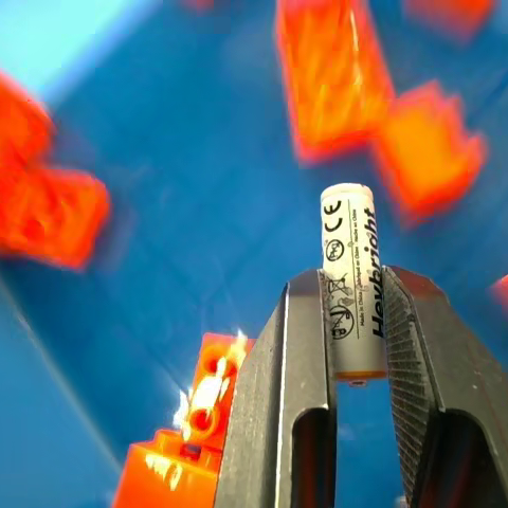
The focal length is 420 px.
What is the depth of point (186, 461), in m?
0.110
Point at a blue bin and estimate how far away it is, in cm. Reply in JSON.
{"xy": [76, 362], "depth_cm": 15.4}
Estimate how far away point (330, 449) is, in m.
0.062
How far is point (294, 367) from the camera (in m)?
0.066
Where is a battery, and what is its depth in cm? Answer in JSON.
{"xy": [351, 261], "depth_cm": 10.0}
